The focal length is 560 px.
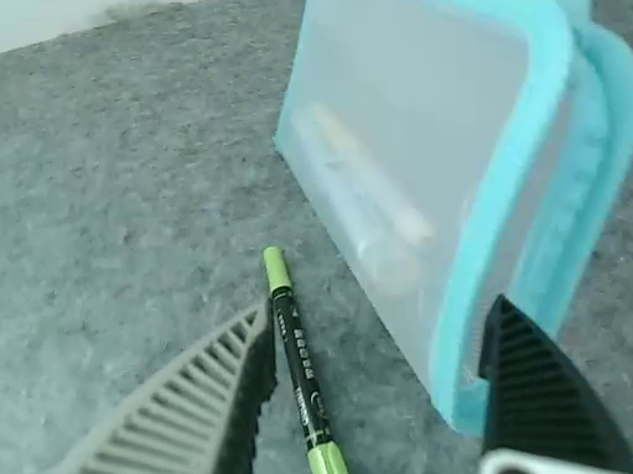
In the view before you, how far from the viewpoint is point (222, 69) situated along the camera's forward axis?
1.217ft

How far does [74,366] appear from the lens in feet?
0.801

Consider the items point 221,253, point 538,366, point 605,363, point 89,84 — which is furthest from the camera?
point 89,84

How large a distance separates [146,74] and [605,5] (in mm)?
322

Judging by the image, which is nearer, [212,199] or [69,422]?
[69,422]

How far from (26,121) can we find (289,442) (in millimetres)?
262

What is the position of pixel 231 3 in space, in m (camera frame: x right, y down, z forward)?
(-0.065, -0.177, 0.423)

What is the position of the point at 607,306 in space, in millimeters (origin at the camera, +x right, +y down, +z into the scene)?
(127, 30, 241)

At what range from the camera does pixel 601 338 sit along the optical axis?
0.760 ft

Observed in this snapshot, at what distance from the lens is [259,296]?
25.8 cm

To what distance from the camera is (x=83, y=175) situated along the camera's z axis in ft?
1.042

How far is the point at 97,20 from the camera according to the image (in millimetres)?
417

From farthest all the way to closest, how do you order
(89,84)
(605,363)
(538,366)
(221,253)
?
1. (89,84)
2. (221,253)
3. (605,363)
4. (538,366)

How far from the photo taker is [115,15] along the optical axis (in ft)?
1.377

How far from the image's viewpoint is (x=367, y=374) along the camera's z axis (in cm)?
23.0

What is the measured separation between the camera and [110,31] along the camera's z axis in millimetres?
407

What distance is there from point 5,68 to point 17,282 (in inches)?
7.46

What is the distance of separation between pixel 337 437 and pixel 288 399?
0.025 m

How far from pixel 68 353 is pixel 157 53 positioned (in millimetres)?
225

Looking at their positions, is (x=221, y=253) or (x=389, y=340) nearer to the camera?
(x=389, y=340)

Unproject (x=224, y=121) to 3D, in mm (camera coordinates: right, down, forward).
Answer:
(-55, -69, 338)

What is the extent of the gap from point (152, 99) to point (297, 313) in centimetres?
18.8
